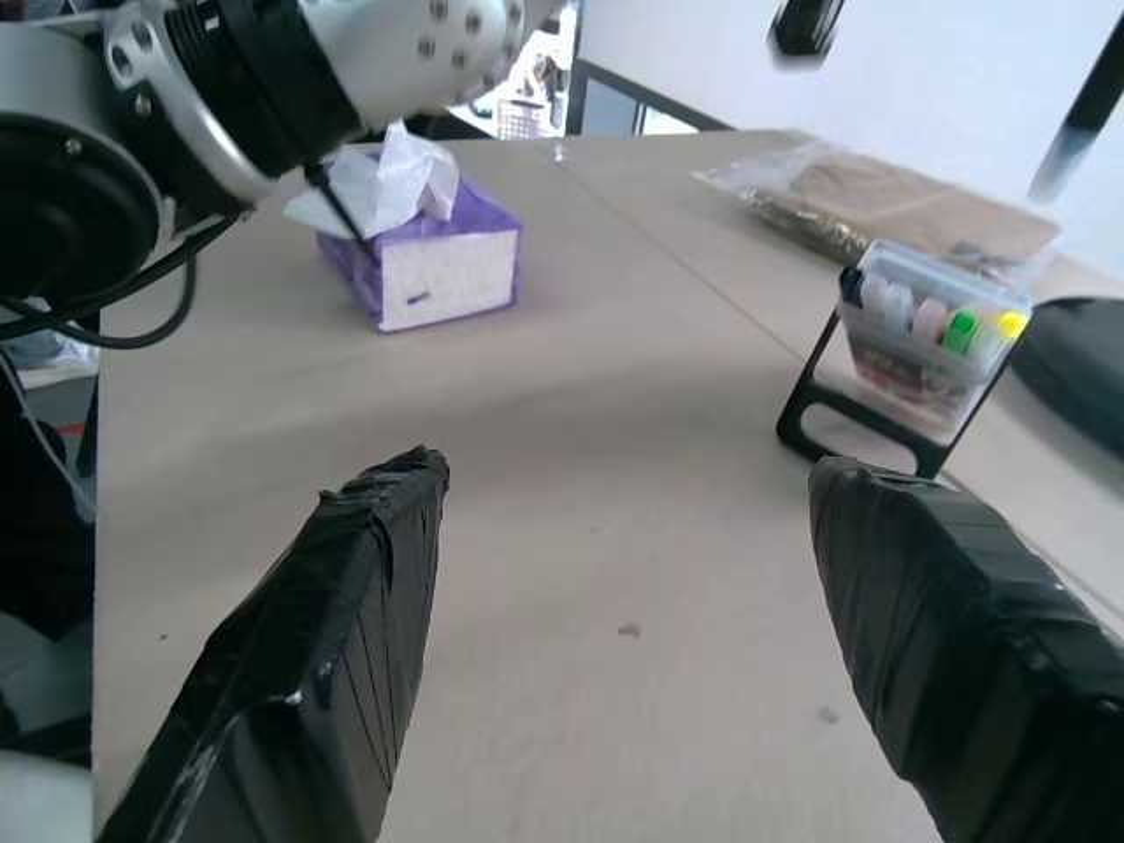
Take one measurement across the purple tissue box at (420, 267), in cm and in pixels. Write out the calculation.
True size ≈ 10.2 cm
Edge pixels: (354, 293), (523, 228)
Apparent size = sqrt((523 - 354)^2 + (293 - 228)^2) = 181 px
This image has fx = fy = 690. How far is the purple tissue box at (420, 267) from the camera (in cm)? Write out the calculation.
Distance = focal length * true size / apparent size = 690 * 10.2 / 181 = 38.9 cm
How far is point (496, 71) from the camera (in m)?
0.219
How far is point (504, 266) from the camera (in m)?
0.397
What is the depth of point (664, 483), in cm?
31.2
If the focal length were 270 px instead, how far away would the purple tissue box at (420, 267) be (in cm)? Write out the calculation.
Distance = focal length * true size / apparent size = 270 * 10.2 / 181 = 15.2 cm
